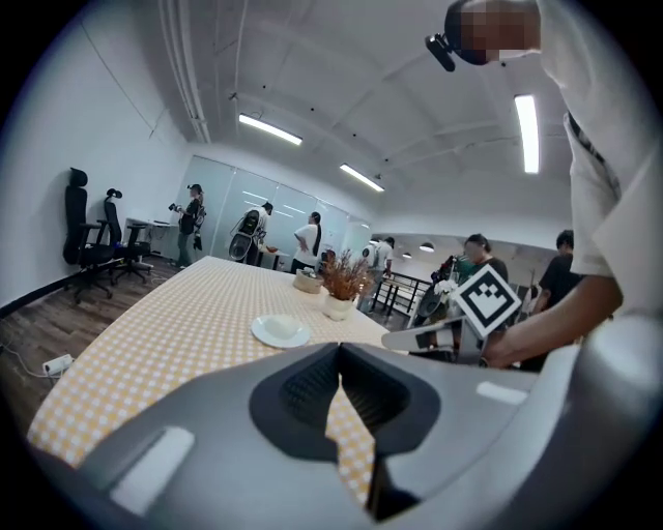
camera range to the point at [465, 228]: 9.2 ft.
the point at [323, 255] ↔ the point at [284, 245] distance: 3.4 ft.
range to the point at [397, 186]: 13.8 ft.
